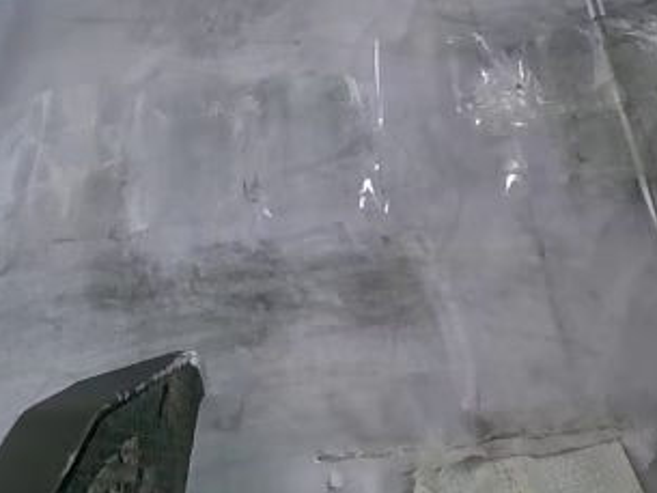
The point at (369, 156) closer than the point at (362, 35)?
1: No
2: Yes
Answer:
2: Yes
Estimate the distance from the camera to the point at (175, 97).
1: 5.8 inches
2: 12.2 inches
Answer:
1: 5.8 inches
depth from camera for the point at (300, 65)
1: 2.7 inches
2: 27.6 inches
3: 12.7 inches
4: 5.8 inches
Answer:
4: 5.8 inches
If you measured straight from the point at (231, 248) to the point at (362, 35) with a ruler, what would you get?
1: 2.0 inches
2: 4.2 inches
3: 8.9 inches
4: 1.0 inches
Answer:
1: 2.0 inches
farther from camera: the point at (177, 457) or the point at (231, 248)?
1: the point at (177, 457)
2: the point at (231, 248)
Answer:
2: the point at (231, 248)
